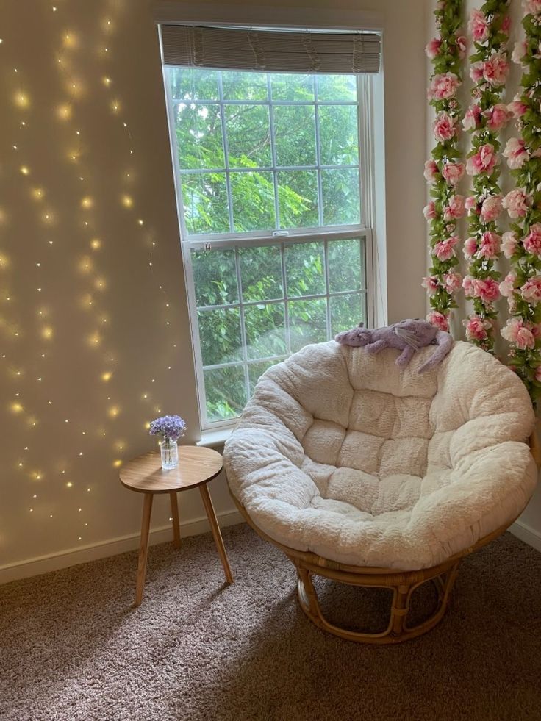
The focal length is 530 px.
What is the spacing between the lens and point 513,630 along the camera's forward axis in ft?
5.84

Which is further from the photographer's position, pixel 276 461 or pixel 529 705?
pixel 276 461

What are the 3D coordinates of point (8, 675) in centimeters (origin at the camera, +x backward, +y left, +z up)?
(-176, 87, -105)

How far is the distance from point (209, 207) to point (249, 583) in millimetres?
1609

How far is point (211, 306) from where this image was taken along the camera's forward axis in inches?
96.2

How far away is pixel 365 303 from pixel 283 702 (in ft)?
5.95

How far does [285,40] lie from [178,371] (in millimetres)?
1478

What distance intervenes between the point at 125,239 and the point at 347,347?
1.06m

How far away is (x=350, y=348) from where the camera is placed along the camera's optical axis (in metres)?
2.37

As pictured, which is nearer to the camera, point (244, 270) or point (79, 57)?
point (79, 57)

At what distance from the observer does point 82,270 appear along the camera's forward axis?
211cm

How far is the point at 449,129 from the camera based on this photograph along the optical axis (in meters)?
2.28

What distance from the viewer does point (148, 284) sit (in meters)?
2.21

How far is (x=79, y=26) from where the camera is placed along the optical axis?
6.31ft

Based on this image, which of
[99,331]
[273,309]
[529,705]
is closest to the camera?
[529,705]

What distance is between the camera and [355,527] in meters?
1.54

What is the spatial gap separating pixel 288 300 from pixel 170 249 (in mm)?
651

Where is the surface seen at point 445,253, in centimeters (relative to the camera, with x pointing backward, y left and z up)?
(-239, -80, 48)

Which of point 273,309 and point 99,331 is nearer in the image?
point 99,331

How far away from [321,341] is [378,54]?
1336mm

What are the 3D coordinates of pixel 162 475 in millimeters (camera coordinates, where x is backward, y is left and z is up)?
(-2035, 416, -446)

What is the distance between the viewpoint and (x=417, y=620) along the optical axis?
72.2 inches

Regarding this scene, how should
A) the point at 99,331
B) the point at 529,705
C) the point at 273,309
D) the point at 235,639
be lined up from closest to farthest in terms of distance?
1. the point at 529,705
2. the point at 235,639
3. the point at 99,331
4. the point at 273,309
